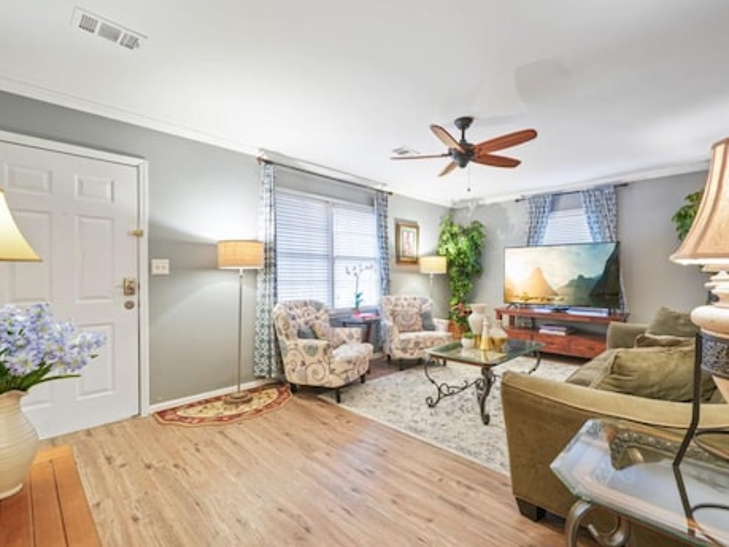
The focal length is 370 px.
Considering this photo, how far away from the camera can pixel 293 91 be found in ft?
8.61

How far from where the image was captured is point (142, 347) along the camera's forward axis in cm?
305

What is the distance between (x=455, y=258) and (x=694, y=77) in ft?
12.0

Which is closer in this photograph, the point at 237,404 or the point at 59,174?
the point at 59,174

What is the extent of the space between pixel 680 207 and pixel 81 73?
5.82 metres

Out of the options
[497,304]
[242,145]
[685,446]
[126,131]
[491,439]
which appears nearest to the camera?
[685,446]

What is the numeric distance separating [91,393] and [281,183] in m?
2.51

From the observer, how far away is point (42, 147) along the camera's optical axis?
2656mm

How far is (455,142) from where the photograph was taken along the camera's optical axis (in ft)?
9.16

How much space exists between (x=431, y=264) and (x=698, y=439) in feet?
13.9

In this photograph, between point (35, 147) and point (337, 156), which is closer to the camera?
point (35, 147)

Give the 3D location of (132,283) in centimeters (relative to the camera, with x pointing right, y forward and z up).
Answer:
(-184, 302, -9)

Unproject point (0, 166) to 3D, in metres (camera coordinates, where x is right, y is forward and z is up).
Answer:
(-2.37, 2.51, 0.70)

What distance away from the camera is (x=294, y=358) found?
3.42 meters

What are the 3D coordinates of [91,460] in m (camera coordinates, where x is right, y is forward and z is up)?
(-1.68, 2.34, -1.16)

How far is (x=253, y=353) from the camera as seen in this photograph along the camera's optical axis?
12.2 ft

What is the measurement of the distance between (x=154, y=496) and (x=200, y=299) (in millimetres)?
1759

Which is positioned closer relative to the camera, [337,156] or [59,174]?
[59,174]

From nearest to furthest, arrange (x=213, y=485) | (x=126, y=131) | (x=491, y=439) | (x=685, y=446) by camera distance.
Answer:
(x=685, y=446) < (x=213, y=485) < (x=491, y=439) < (x=126, y=131)

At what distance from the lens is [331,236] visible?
15.1 feet

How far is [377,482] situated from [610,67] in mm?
2884

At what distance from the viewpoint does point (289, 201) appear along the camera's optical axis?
4.18 m

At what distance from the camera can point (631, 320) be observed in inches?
180
